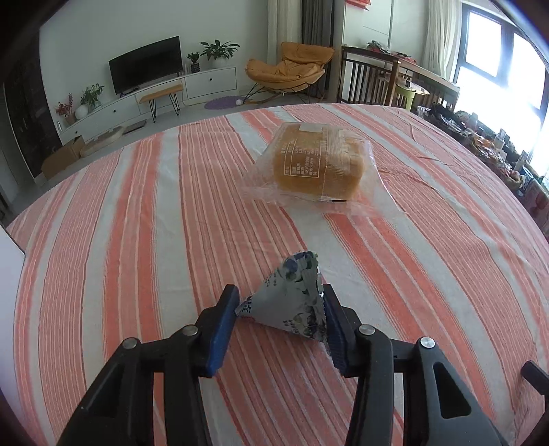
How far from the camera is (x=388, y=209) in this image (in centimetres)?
17.6

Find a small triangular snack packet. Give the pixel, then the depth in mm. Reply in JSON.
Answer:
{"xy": [293, 298], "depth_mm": 92}

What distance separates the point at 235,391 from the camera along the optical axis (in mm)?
90

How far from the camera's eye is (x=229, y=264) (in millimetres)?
141

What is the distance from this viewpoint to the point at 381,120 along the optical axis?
1.111 feet

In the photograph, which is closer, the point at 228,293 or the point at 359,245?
the point at 228,293

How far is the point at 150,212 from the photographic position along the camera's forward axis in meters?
0.173

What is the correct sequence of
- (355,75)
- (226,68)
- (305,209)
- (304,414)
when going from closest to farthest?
(304,414)
(305,209)
(355,75)
(226,68)

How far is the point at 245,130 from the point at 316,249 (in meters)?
0.216

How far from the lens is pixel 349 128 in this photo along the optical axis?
0.291 m

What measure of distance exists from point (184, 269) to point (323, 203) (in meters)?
0.124

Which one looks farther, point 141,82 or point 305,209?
point 141,82

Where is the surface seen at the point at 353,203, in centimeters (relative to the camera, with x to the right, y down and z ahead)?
(6.8, -2.8, 17.9)

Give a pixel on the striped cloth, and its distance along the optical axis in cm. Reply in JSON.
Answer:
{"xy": [137, 223], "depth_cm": 16.4}

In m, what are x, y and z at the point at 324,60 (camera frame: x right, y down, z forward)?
(0.458, -1.708, 1.492)

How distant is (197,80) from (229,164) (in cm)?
241.3

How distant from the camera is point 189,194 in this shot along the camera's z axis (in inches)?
7.38

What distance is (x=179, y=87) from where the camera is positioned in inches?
64.65

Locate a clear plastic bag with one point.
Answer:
(317, 165)

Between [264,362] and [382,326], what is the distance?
0.075 m
